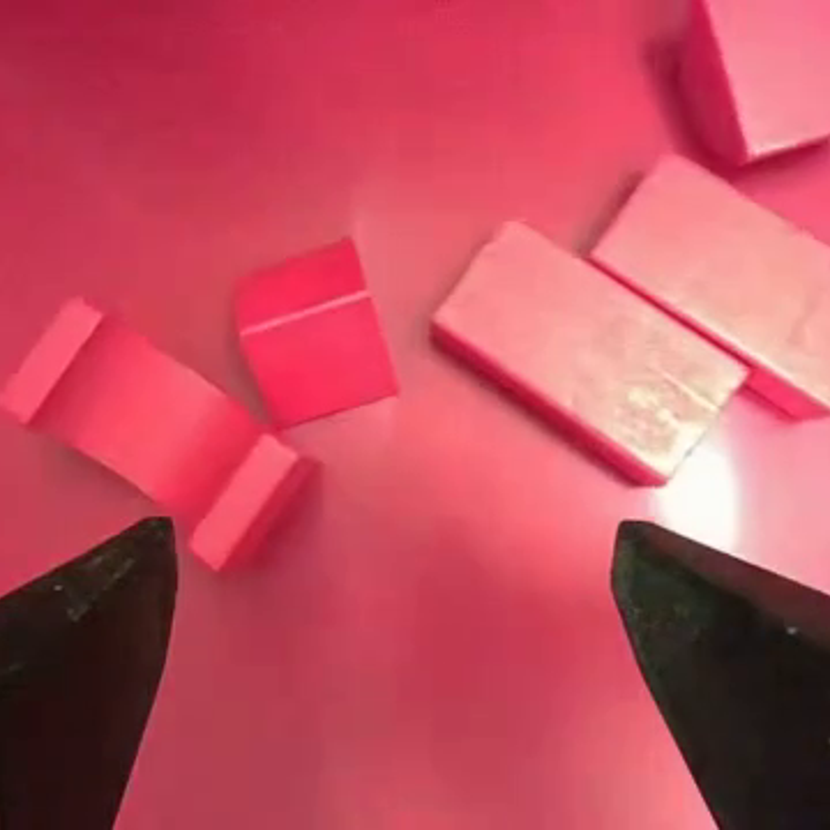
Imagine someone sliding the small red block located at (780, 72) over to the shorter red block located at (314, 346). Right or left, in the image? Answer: Left.
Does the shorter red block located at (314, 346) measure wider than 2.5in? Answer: No.
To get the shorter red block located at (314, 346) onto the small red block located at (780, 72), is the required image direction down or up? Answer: Up.
